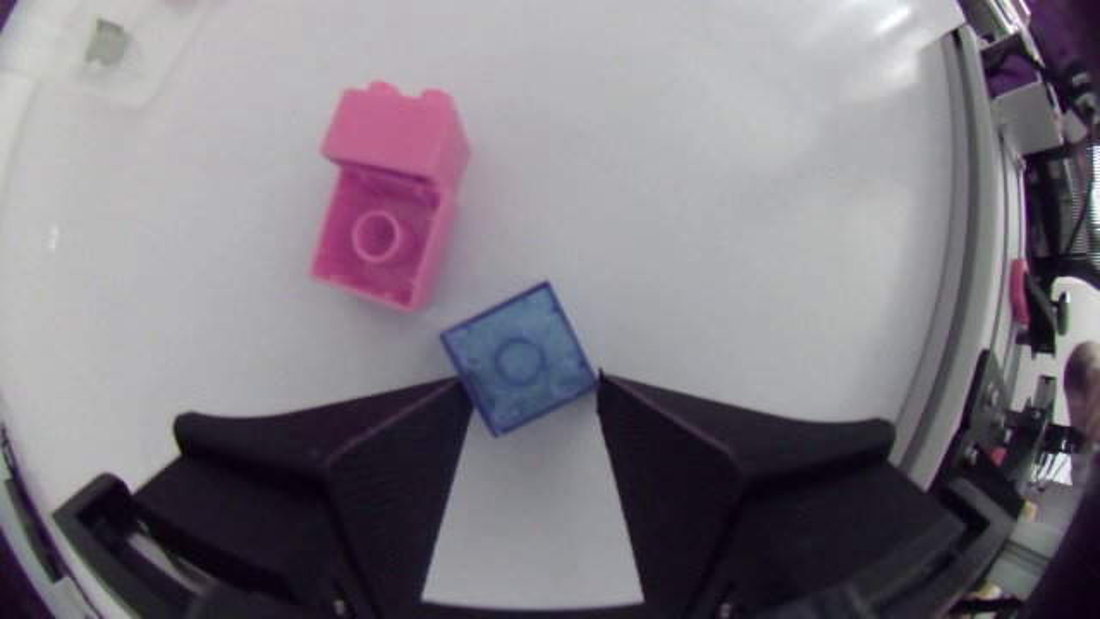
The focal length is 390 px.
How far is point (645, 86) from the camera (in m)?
0.117
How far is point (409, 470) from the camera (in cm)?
6.2
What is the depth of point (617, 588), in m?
0.114
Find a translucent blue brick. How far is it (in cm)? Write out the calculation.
Location: (513, 346)
Edges: (466, 386), (573, 332)
Size in pixels = sqrt((573 - 466)^2 + (386 - 332)^2) = 120 px
True size: about 3.1 cm
Distance = focal length * true size / size in pixels = 390 * 3.1 / 120 = 10.1 cm
